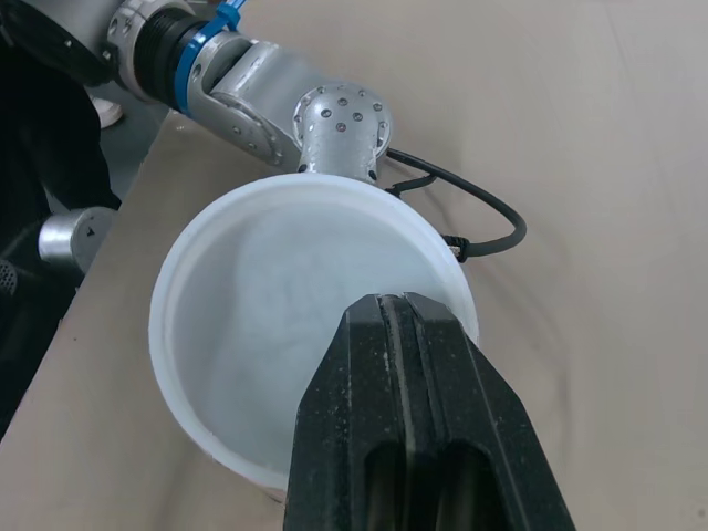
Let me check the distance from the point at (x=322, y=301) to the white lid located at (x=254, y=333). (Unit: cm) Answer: 2 cm.
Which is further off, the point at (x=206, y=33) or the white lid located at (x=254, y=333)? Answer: The point at (x=206, y=33).
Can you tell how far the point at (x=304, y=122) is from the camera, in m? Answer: 0.23 m.
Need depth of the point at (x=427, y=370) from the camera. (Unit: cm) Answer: 6 cm.
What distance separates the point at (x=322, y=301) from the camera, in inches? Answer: 4 in.
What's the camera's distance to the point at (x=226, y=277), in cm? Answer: 11 cm.
